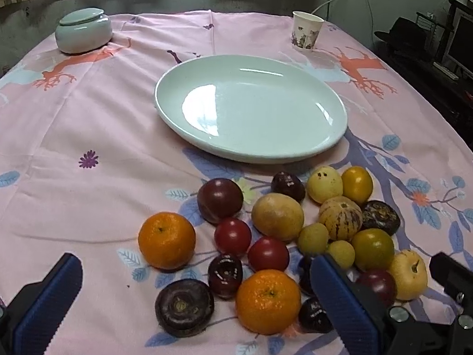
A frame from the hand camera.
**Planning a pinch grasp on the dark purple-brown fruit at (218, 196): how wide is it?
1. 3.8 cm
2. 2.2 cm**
1

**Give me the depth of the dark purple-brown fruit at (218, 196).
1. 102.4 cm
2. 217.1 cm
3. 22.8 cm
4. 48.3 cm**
3

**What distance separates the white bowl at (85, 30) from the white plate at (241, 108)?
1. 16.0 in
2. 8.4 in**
1

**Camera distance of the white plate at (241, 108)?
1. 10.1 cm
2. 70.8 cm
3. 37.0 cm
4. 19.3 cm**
3

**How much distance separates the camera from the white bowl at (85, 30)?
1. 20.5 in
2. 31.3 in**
1

